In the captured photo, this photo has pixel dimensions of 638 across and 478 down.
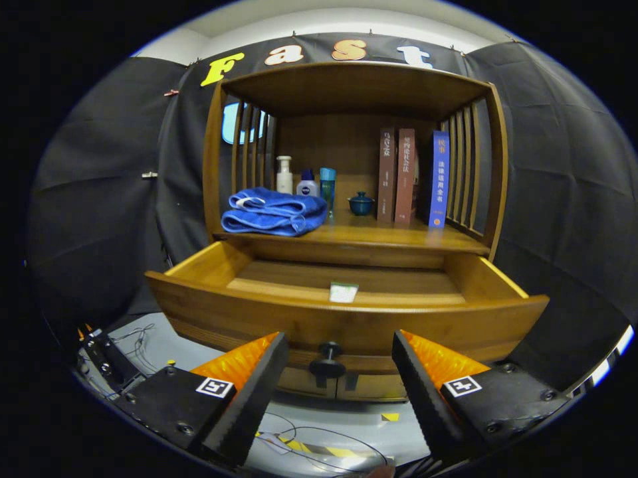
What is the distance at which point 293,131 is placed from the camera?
0.651 metres

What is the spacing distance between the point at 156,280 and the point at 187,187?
3.704ft

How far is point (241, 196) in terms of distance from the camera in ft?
1.387

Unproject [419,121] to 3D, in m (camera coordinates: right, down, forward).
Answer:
(0.305, -0.441, 0.545)

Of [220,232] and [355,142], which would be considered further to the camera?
[355,142]

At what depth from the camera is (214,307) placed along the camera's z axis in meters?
0.214

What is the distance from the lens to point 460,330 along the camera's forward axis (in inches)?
6.53

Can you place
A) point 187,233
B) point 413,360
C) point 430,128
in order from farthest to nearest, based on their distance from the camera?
point 187,233 → point 430,128 → point 413,360

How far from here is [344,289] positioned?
1.295 ft

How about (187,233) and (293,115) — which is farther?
(187,233)

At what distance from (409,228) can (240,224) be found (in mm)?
351

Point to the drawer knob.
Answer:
(327, 360)

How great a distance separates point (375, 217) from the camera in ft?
1.854

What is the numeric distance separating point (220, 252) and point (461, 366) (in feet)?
1.407

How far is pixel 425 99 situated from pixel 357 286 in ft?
1.747

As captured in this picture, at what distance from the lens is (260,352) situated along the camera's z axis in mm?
107

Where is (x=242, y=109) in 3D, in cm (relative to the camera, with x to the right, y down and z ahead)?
(-19.8, -36.5, 42.3)

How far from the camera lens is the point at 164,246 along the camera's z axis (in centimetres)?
115.7
